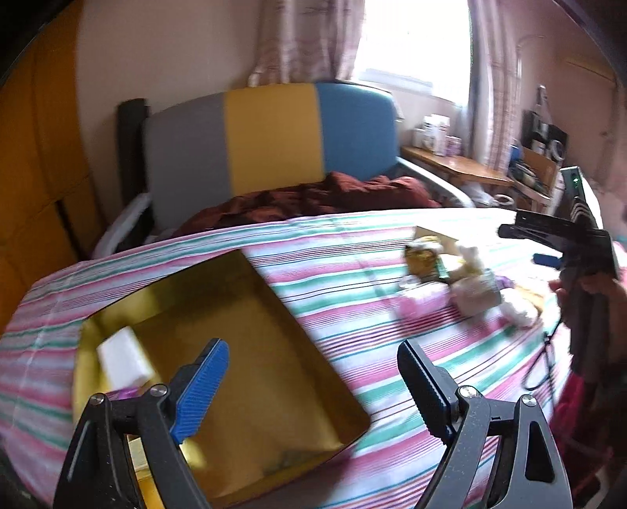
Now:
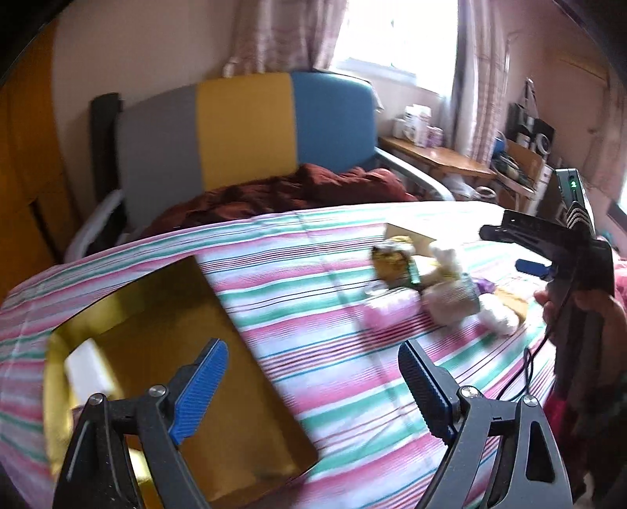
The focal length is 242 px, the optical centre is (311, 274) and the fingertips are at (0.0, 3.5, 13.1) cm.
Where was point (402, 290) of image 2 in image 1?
[433, 283]
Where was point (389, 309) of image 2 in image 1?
[423, 299]
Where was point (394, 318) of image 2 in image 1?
[427, 308]
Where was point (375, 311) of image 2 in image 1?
[410, 301]
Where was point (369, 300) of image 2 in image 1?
[404, 292]
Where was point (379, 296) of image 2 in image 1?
[413, 288]
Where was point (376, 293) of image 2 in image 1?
[410, 286]
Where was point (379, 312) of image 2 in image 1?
[414, 302]
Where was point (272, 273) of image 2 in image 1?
[312, 268]
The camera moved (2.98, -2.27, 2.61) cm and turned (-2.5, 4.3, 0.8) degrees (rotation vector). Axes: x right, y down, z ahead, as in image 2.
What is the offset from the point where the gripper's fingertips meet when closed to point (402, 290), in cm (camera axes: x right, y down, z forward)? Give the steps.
In image 1: (433, 283)
Lens distortion: small
Corrected for the turn = (433, 283) rotated by (2.5, -4.3, -0.8) degrees = (411, 271)
Shift in y = 271 - 290 = -19 px
Pixels from centre = 271 - 274 = -3 px
Depth = (focal length * move down - pixels from centre * move ahead) / shift = (242 * (-2.27) - (-3) * 2.61) / (-19) = (-549.34 - (-7.83)) / (-19) = -541.51 / (-19) = 28.5 cm
Right of the camera ≈ 11.3 cm
Down from the camera ≈ 2.0 cm
Offset = (right, down, depth) - fingertips = (11.3, 2.0, 28.5) - (0.0, 3.5, 13.1) = (11.3, -1.5, 15.4) cm
Would closing now pinch that exact spot? no
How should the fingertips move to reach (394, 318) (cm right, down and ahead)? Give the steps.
In image 1: (427, 308)
Lens distortion: small
Corrected for the turn = (427, 308) rotated by (2.5, -4.3, -0.8) degrees = (405, 295)
Shift in y = 295 - 318 = -23 px
Pixels from centre = 295 - 274 = 21 px
Depth = (focal length * move down - pixels from centre * move ahead) / shift = (242 * (-2.27) - 21 * 2.61) / (-23) = (-549.34 - 54.81) / (-23) = -604.15 / (-23) = 26.3 cm
Right of the camera ≈ 9.5 cm
Down from the camera ≈ 5.1 cm
Offset = (right, down, depth) - fingertips = (9.5, 5.1, 26.3) - (0.0, 3.5, 13.1) = (9.5, 1.6, 13.2) cm
Would closing now pinch that exact spot? no
